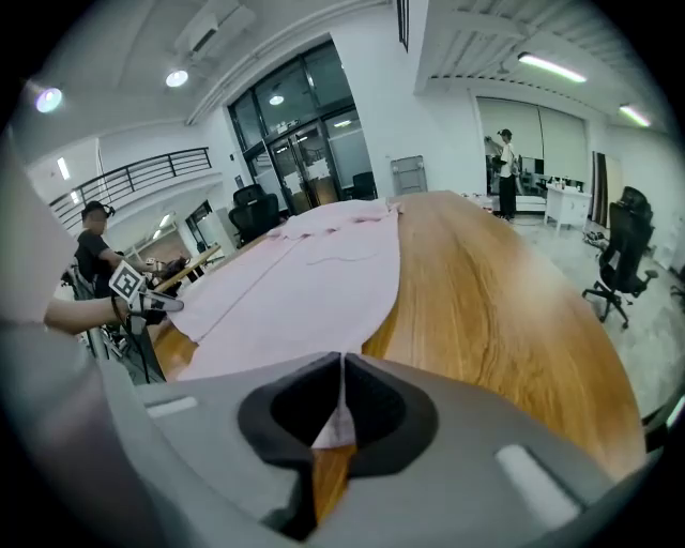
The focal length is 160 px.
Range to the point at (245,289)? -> roughly 30 centimeters
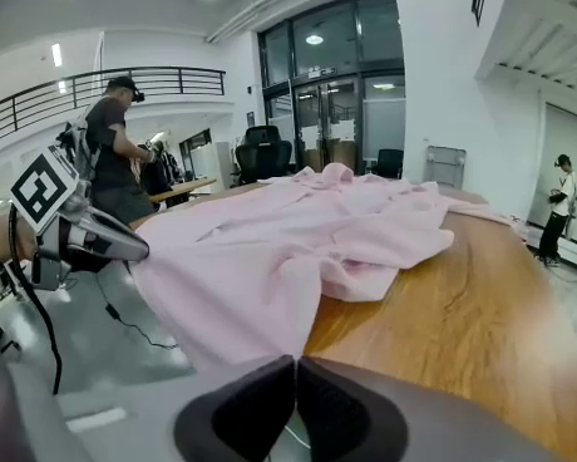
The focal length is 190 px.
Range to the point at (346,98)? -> roughly 360 centimeters
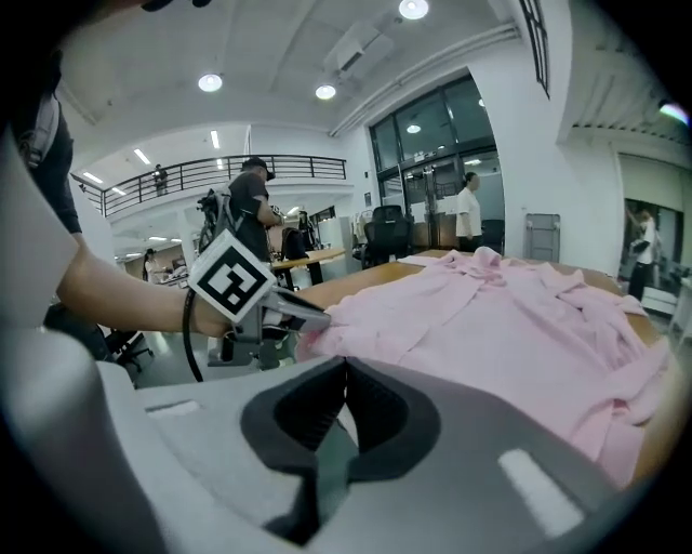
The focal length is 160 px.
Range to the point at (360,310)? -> roughly 36 centimeters
